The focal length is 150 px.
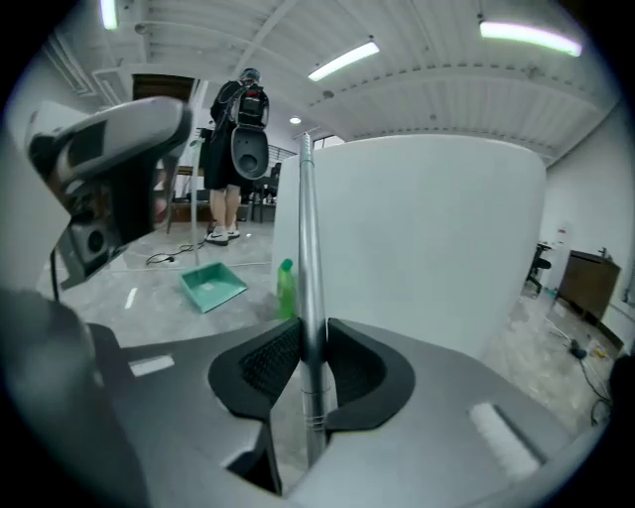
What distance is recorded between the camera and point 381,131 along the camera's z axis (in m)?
3.17

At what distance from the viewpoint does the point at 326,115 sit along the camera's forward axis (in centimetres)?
284.3

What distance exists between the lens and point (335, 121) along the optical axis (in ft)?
10.11

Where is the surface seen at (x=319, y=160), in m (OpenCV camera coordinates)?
(0.012, -0.281, 0.414)

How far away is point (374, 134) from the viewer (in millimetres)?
3426

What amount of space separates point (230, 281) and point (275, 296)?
0.25 meters

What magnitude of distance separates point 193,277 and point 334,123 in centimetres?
444.0

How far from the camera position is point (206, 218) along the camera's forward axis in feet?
7.90

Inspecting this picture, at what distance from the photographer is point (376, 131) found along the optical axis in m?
3.25

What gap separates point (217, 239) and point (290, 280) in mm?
1160

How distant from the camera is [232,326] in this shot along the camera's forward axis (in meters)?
0.44

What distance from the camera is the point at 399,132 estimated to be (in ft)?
9.78

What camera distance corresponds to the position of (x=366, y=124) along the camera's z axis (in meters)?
3.04

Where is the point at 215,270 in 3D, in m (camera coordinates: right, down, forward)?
(-0.523, 0.095, 0.694)

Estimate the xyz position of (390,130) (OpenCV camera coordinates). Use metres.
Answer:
(1.938, -3.171, 3.011)
